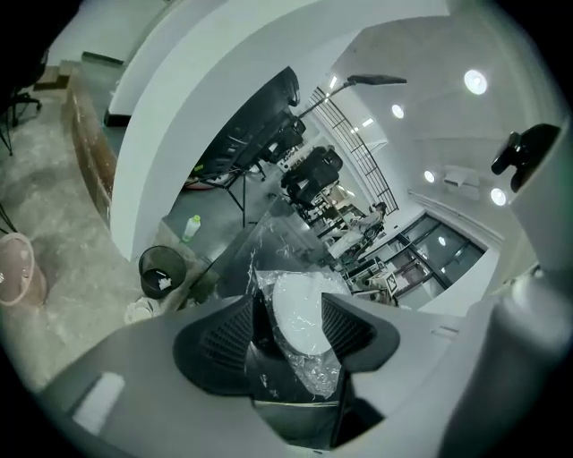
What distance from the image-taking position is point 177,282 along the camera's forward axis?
1.775 ft

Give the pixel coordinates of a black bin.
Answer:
[159,270]

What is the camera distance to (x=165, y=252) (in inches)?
21.87

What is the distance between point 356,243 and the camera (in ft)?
7.465

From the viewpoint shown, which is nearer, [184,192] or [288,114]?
[184,192]

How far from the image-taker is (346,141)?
470.3 cm

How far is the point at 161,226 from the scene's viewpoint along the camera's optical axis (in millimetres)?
581

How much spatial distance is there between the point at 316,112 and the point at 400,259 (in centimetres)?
667.5

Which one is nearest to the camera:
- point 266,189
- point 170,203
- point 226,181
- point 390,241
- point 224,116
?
point 224,116

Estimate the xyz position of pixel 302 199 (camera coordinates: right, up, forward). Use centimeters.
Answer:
(22.7, 40.0, 181.9)

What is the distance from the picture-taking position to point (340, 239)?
237.3cm

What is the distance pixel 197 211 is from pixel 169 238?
286 mm

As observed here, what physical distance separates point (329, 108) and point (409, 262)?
6.752 meters

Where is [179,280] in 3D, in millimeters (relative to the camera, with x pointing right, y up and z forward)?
(-532, -259, 551)

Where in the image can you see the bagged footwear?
[300, 314]

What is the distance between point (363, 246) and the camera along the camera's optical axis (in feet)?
7.234

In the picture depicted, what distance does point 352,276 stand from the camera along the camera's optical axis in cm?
55.6

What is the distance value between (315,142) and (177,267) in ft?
19.303
